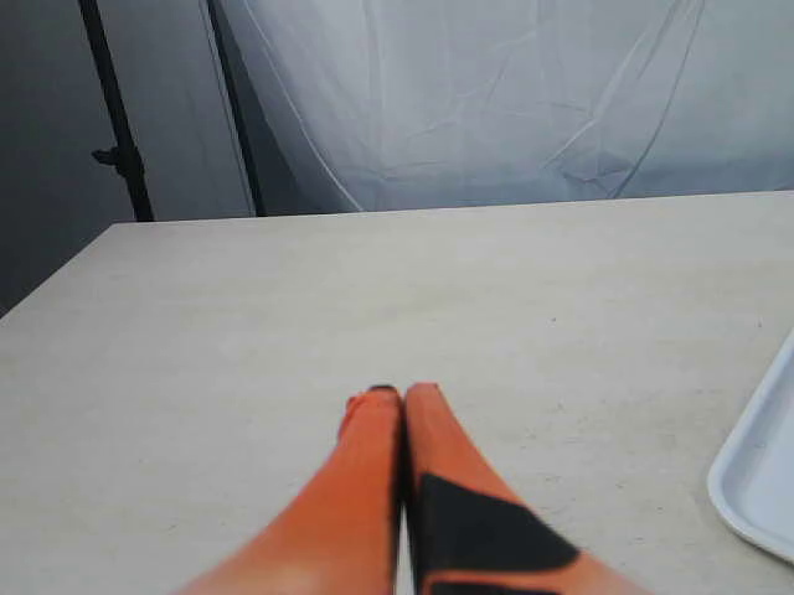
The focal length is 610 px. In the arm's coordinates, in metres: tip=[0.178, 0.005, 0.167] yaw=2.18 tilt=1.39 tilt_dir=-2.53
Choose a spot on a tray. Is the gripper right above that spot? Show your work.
Tray: pixel (759, 476)
Going straight down, the gripper lands: below the image
Offset right in the image ≈ 0.195 m
Offset up in the image ≈ 0.150 m
Image right, in the arm's axes = (cos(yaw), sin(yaw)) = (cos(2.18), sin(2.18)) = (-0.572, 0.820)
Image up, in the arm's axes = (-sin(yaw), cos(yaw)) = (-0.820, -0.572)
Move = offset right × image right + offset up × image up = 0.195 × (-0.572, 0.820) + 0.150 × (-0.820, -0.572) = (-0.235, 0.074) m
New position = tip + move = (0.178, 0.005) + (-0.235, 0.074) = (-0.057, 0.079) m
Length of the move = √((-0.235)² + 0.074²) = 0.246 m
Lined up (within 0.02 m)? 0.246 ≥ 0.02, so no
